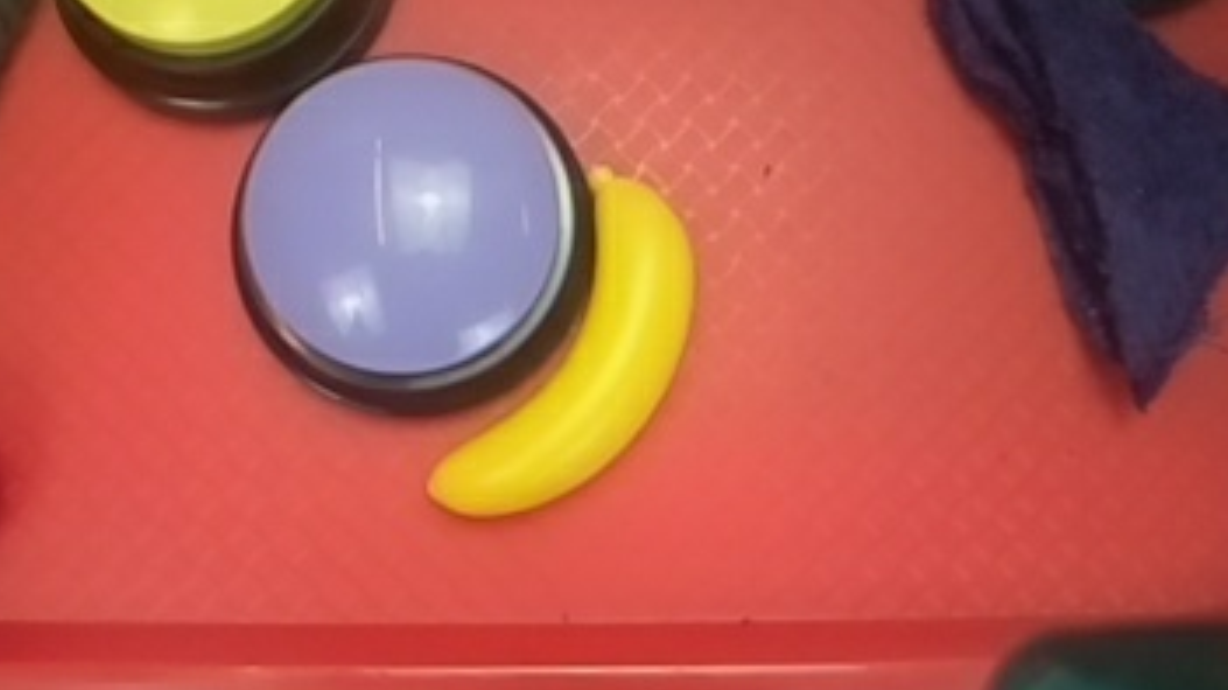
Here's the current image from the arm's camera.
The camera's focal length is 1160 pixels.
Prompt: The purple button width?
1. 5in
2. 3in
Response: 2.

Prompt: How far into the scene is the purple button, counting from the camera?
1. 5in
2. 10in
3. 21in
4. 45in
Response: 2.

